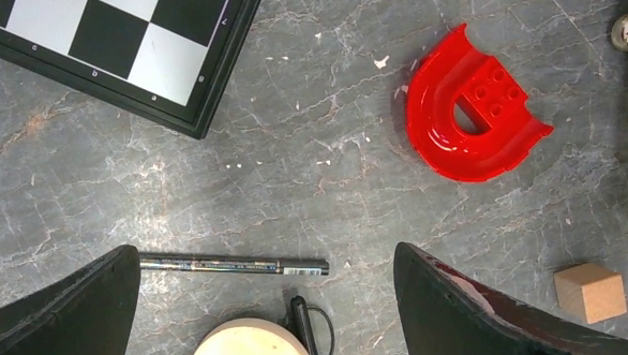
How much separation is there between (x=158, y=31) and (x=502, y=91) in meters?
0.221

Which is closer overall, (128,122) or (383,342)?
(128,122)

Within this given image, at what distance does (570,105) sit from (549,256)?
0.111 meters

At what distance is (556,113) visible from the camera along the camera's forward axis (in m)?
0.347

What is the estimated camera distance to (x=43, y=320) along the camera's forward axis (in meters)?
0.081

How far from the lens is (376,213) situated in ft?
1.087

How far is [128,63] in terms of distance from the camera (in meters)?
0.257

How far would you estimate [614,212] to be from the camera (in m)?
0.363

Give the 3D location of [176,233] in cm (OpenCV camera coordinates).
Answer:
(-9.4, 3.8, 30.8)

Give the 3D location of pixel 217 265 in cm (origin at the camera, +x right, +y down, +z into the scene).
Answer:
(-6.6, 5.9, 30.6)

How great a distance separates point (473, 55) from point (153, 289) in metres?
0.268

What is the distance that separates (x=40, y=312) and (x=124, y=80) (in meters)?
0.200

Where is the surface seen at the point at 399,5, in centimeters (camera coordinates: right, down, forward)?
(5.6, -11.4, 31.9)

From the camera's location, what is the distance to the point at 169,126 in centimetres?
26.5

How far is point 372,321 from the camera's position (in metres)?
0.339

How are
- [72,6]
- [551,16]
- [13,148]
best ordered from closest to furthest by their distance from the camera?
[72,6]
[13,148]
[551,16]

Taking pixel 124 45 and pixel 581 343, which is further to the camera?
pixel 124 45

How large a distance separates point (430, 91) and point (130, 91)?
189 millimetres

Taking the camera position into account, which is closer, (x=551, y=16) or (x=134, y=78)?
(x=134, y=78)

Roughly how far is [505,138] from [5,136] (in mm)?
331

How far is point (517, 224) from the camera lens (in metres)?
0.351

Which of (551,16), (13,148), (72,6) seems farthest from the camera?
(551,16)

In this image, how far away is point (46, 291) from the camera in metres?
0.096
